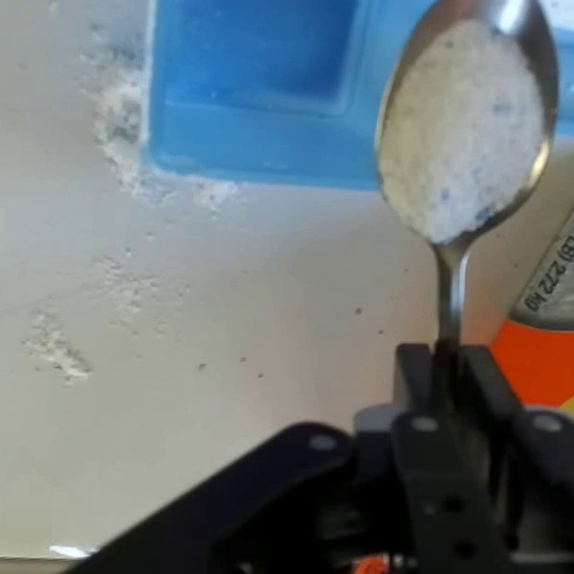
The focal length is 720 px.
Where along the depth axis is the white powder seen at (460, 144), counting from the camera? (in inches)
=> I'd estimate 6.0 in.
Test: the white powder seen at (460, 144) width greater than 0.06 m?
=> No.
